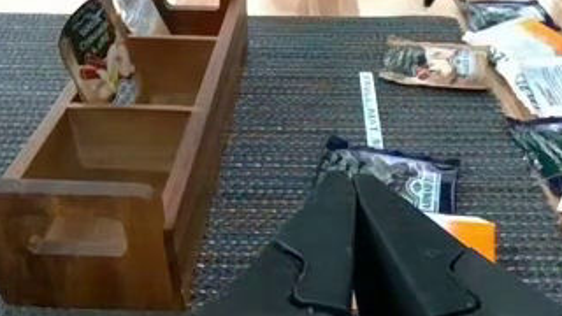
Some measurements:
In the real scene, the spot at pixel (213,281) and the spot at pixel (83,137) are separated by 4.1 inches, point to point.
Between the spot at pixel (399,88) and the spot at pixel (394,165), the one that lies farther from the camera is the spot at pixel (399,88).
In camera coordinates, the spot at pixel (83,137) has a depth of 11.8 inches.
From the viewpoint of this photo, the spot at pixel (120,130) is 11.7 inches away.
